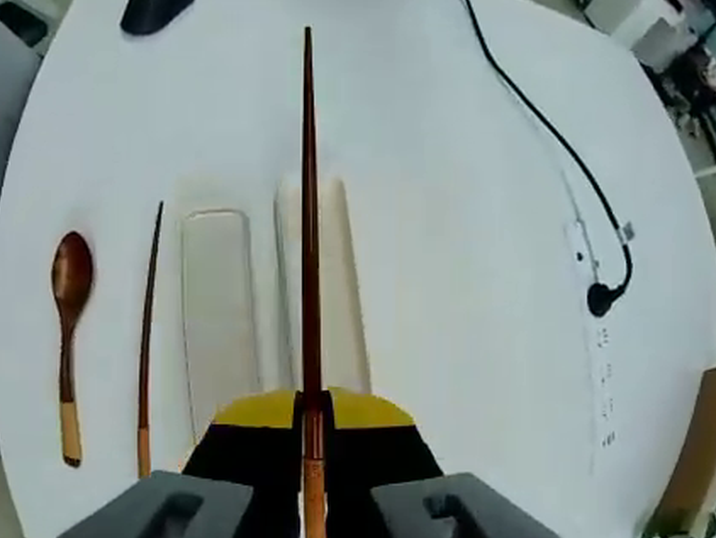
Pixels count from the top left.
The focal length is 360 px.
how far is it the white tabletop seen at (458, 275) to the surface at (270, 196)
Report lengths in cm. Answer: 17.3 cm.
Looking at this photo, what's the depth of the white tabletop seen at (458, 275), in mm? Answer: 306 mm.
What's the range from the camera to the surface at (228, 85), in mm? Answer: 293 mm.
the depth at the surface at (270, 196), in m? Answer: 0.278 m.
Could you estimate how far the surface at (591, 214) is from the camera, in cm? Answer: 37.9 cm.
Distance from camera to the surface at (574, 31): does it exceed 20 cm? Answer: Yes.
